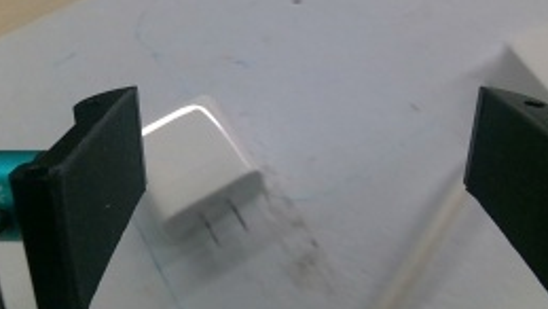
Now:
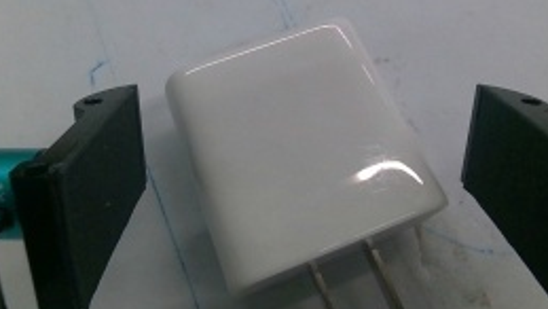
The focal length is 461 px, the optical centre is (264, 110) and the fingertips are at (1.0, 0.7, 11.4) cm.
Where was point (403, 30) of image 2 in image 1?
[254, 95]
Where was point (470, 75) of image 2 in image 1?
[291, 112]
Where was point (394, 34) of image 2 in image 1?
[249, 98]
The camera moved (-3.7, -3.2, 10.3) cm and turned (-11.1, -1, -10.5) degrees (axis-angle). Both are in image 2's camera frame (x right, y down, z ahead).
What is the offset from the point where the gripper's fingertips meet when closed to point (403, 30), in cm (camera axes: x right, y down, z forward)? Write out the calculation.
Same point in image 1: (254, 95)
Lens distortion: small
Without the rotation = (254, 95) rotated by (11.1, 1, 10.5) degrees = (273, 4)
Parallax in x = 273 - 403 = -130 px
Pixels from centre = 273 - 264 = 9 px
Depth = (focal length * move right - pixels from centre * move ahead) / parallax = (461 * (-3.7) - 9 * 10.3) / (-130) = (-1705.7 - 92.7) / (-130) = -1798.4 / (-130) = 13.8 cm
Right of the camera = (x - centre x) * depth / focal length = (403 - 264) * 13.8 / 461 = 4.2 cm
Down from the camera = (y - centre y) * depth / focal length = (30 - 110) * 13.8 / 461 = -2.4 cm
From the fingertips = (right, down, depth) - fingertips = (4.2, -2.4, 13.8) - (1.0, 0.7, 11.4) = (3.2, -3.1, 2.4) cm
Is that point where the fingertips would close? no
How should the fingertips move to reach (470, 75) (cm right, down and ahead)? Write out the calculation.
Same point in image 1: (291, 112)
Lens distortion: small
Without the rotation = (291, 112) rotated by (11.1, 1, 10.5) degrees = (307, 28)
Parallax in x = 307 - 470 = -163 px
Pixels from centre = 307 - 264 = 43 px
Depth = (focal length * move right - pixels from centre * move ahead) / parallax = (461 * (-3.7) - 43 * 10.3) / (-163) = (-1705.7 - 442.9) / (-163) = -2148.6 / (-163) = 13.2 cm
Right of the camera = (x - centre x) * depth / focal length = (470 - 264) * 13.2 / 461 = 5.9 cm
Down from the camera = (y - centre y) * depth / focal length = (75 - 110) * 13.2 / 461 = -1.0 cm
From the fingertips = (right, down, depth) - fingertips = (5.9, -1.0, 13.2) - (1.0, 0.7, 11.4) = (4.9, -1.7, 1.8) cm
Is that point where the fingertips would close? no
